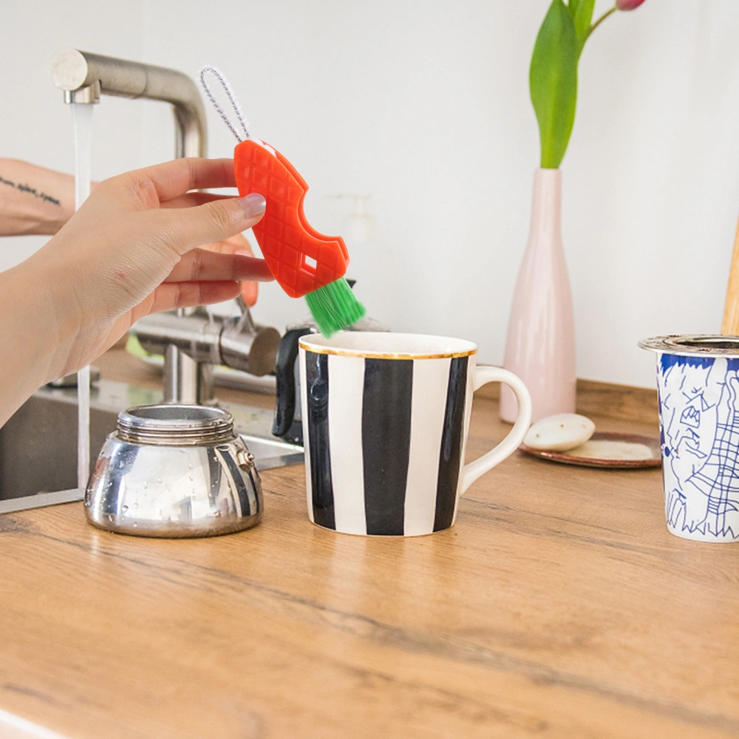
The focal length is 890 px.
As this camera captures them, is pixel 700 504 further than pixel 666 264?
No

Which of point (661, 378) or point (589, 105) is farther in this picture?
point (589, 105)

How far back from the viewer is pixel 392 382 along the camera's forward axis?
574mm

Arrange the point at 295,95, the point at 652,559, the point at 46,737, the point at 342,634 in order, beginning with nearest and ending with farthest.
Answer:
the point at 46,737 < the point at 342,634 < the point at 652,559 < the point at 295,95

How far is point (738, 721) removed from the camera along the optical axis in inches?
14.6

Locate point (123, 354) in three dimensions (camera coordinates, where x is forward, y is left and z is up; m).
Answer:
(1.44, 0.40, 0.02)

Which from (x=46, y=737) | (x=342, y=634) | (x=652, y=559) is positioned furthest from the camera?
(x=652, y=559)

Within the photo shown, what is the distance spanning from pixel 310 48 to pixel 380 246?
35cm

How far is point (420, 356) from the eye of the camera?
1.88ft

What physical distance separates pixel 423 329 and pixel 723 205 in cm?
43

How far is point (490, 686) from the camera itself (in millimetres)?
390

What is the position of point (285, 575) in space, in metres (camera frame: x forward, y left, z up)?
(0.52, 0.05, -0.12)

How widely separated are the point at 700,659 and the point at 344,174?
978 mm

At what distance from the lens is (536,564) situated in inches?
21.7

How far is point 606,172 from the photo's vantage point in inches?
42.2

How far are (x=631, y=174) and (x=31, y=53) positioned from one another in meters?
0.89

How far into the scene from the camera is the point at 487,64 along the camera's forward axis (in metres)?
1.14

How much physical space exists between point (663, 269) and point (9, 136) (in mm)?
945

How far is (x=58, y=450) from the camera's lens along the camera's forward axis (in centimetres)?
113

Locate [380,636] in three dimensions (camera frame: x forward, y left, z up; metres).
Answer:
(0.44, -0.01, -0.13)

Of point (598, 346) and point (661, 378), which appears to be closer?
point (661, 378)

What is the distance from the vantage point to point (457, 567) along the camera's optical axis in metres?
0.54

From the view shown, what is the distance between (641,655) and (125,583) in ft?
0.91
